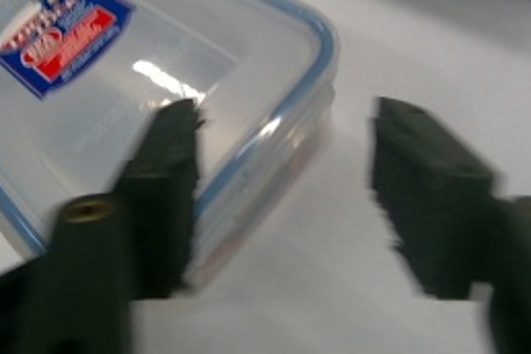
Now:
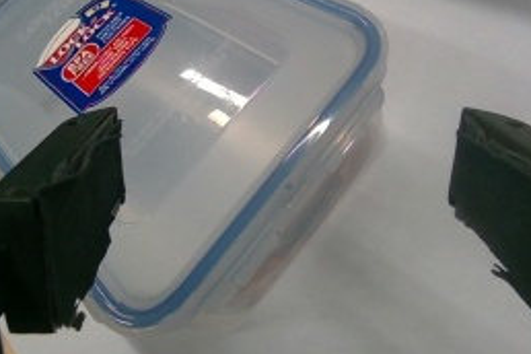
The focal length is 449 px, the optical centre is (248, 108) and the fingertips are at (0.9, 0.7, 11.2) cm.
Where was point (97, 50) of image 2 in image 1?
[59, 36]
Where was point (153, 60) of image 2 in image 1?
[116, 50]
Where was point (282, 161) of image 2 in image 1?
[238, 152]
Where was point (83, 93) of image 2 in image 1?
[45, 79]
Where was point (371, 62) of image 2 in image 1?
[324, 63]
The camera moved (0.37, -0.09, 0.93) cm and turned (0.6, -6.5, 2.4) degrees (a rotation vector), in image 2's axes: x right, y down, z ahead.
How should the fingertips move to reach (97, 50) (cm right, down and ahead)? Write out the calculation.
Match in image 1: (59, 36)
Lens distortion: small
Without the rotation = (59, 36) rotated by (-0.6, 6.5, -2.4) degrees = (114, 50)
Parallax in x = 114 − 97 = 17 px
Pixels from centre = 114 − 248 = -134 px
Depth = (focal length × move right − pixels from centre × move ahead) ÷ parallax = (449 × 0.37 − (-134) × 0.93) ÷ 17 = (166.13 − (-124.62)) ÷ 17 = 290.75 ÷ 17 = 17.1 cm
Right of the camera = (x − centre x) × depth ÷ focal length = (97 − 248) × 17.1 ÷ 449 = -5.8 cm
Down from the camera = (y − centre y) × depth ÷ focal length = (50 − 108) × 17.1 ÷ 449 = -2.2 cm
From the fingertips = (right, down, depth) − fingertips = (-5.8, -2.2, 17.1) − (0.9, 0.7, 11.2) = (-6.7, -2.9, 5.9) cm
If I closed now, would that point be between the fingertips? no
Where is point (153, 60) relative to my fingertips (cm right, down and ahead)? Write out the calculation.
Match in image 1: (116, 50)
Lens distortion: small
Without the rotation = (116, 50) rotated by (-0.6, 6.5, -2.4) degrees = (168, 61)
Parallax in x = 168 − 153 = 15 px
Pixels from centre = 168 − 248 = -80 px
Depth = (focal length × move right − pixels from centre × move ahead) ÷ parallax = (449 × 0.37 − (-80) × 0.93) ÷ 15 = (166.13 − (-74.4)) ÷ 15 = 240.53 ÷ 15 = 16.0 cm
Right of the camera = (x − centre x) × depth ÷ focal length = (153 − 248) × 16.0 ÷ 449 = -3.4 cm
Down from the camera = (y − centre y) × depth ÷ focal length = (60 − 108) × 16.0 ÷ 449 = -1.7 cm
From the fingertips = (right, down, depth) − fingertips = (-3.4, -1.7, 16.0) − (0.9, 0.7, 11.2) = (-4.3, -2.4, 4.8) cm
If I closed now, would that point be between the fingertips? no
